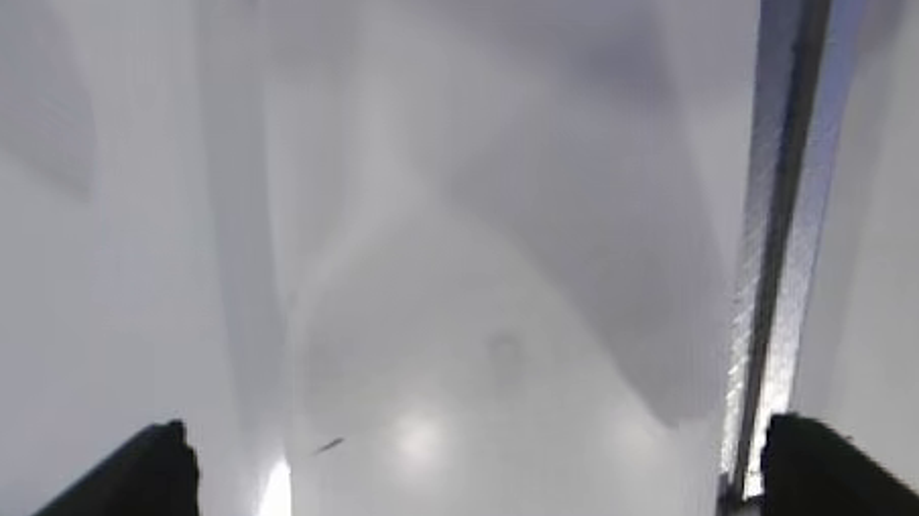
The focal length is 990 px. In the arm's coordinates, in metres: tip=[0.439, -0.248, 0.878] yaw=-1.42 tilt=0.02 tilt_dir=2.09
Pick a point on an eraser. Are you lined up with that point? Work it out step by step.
Eraser: at (511, 291)
Going straight down, the gripper lands at: (475, 414)
Error right in the image ~ 0.005 m
Error up in the image ~ 0.017 m
Image right, in the arm's axes = (cos(yaw), sin(yaw)) = (cos(-1.42), sin(-1.42)) = (0.150, -0.989)
Image up, in the arm's axes = (-sin(yaw), cos(yaw)) = (0.989, 0.150)
Move = error right * image right + error up * image up = 0.005 * (0.150, -0.989) + 0.017 * (0.989, 0.150) = (0.018, -0.002) m
Target = tip + move = (0.439, -0.248) + (0.018, -0.002) = (0.457, -0.250) m
Length of the move = sqrt(0.018**2 + (-0.002)**2) = 0.018 m
Lined up (within 0.02 m)? 0.018 < 0.02, so yes
